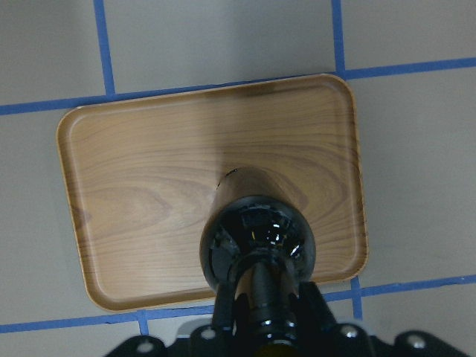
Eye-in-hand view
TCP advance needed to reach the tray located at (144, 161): 0.212 m
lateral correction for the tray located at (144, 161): left
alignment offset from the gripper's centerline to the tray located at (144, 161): left by 0.114 m, up by 0.055 m
